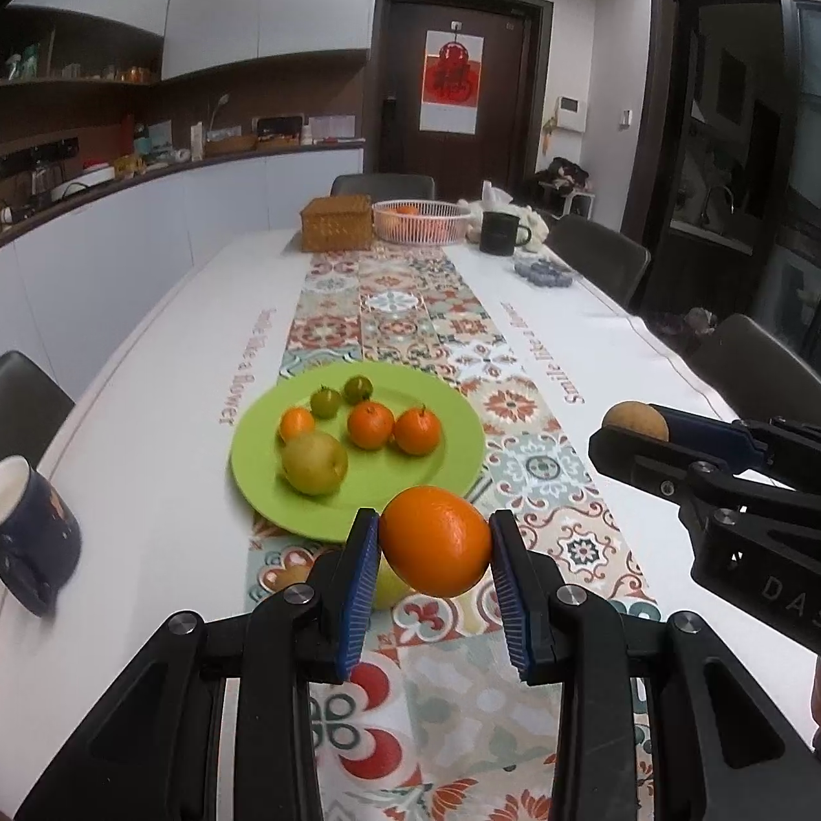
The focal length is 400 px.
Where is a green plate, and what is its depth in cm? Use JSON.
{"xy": [439, 393], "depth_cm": 39.0}
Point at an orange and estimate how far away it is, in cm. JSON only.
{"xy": [437, 540], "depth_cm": 10.3}
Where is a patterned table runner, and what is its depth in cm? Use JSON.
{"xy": [400, 309], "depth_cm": 58.0}
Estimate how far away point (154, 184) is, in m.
1.119
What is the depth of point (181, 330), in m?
0.514
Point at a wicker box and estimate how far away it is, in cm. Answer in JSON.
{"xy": [337, 222], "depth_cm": 77.1}
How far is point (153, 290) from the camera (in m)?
1.249
